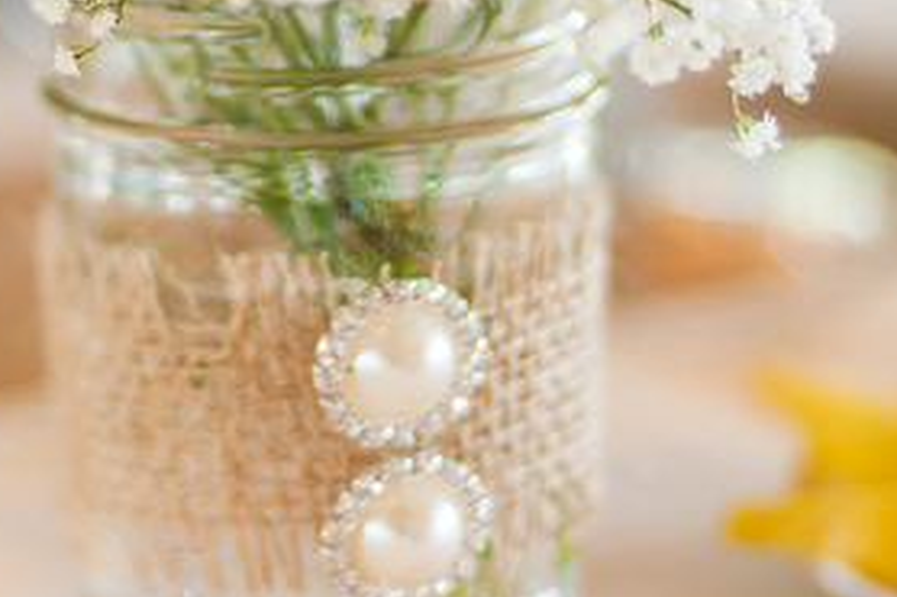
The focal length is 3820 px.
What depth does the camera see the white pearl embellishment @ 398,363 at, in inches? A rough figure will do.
The depth is 19 in.
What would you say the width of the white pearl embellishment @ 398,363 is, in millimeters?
23 mm
